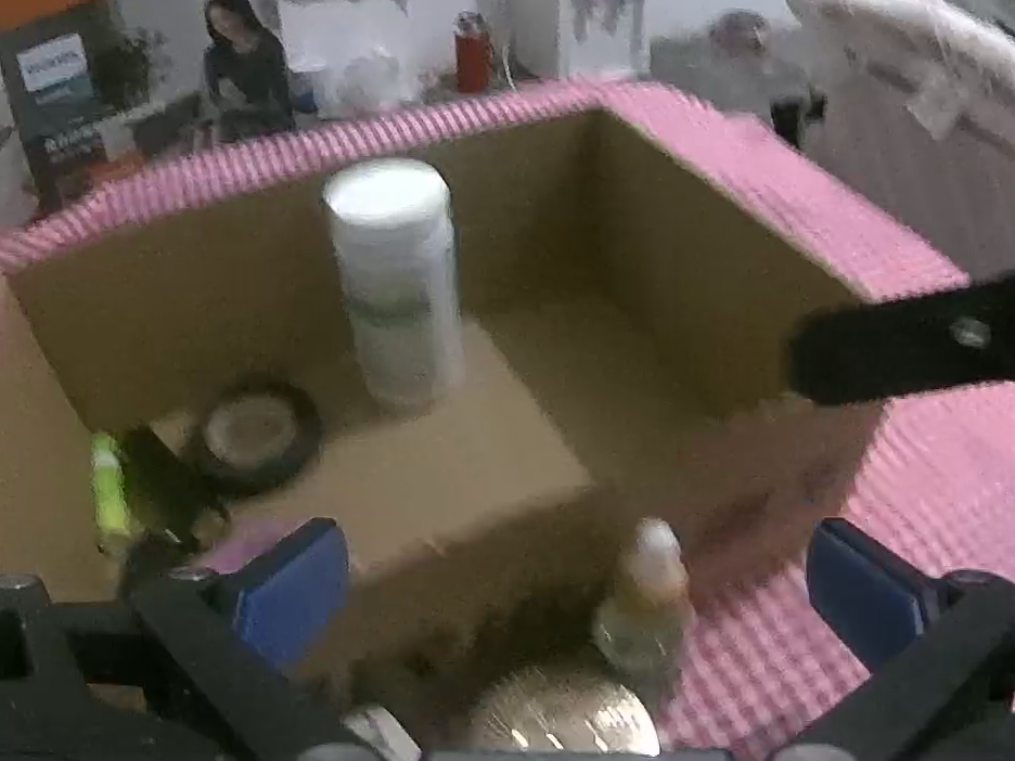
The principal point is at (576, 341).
> Please state where the black tape roll is relative to the camera as three numbers (x, y, z) in metres, using axes x right, y up, z forward.
(-0.149, -0.041, 0.359)
> Relative to the camera, where is the gold round lid? Axes are x right, y up, z forward; units are metres.
(-0.003, -0.105, 0.212)
